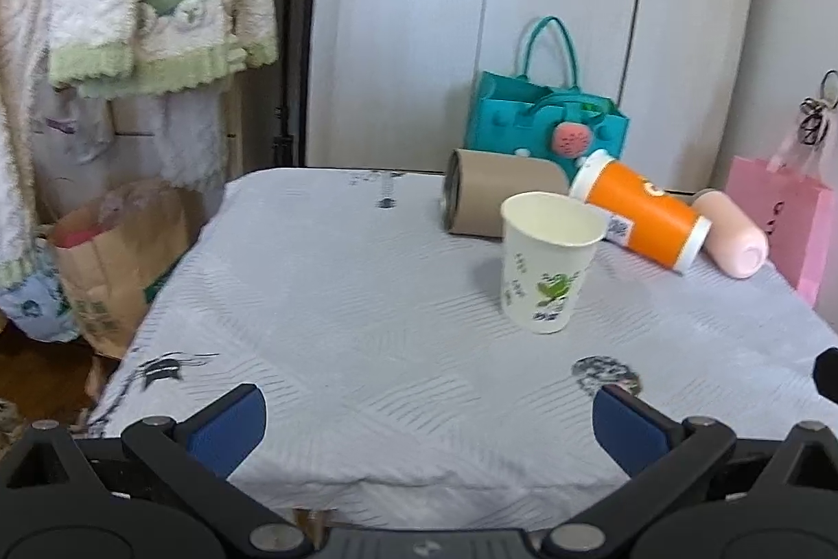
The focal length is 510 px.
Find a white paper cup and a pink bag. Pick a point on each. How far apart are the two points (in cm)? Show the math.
White paper cup: pixel (552, 246), depth ≈ 30.7 cm
Pink bag: pixel (785, 197), depth ≈ 88.8 cm
Offset in the image plane ≈ 70.9 cm
Depth offset = 88.8 - 30.7 = 58.1 cm
Total distance = sqrt(offset in the image plane^2 + depth offset^2) = sqrt(70.9^2 + 58.1^2) = 91.7 cm
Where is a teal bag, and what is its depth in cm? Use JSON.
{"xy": [514, 113], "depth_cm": 88.2}
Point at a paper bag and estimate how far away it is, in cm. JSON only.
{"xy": [114, 271], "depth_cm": 88.6}
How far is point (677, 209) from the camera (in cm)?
44.8
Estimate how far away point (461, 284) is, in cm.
39.6
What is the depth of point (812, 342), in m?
0.381
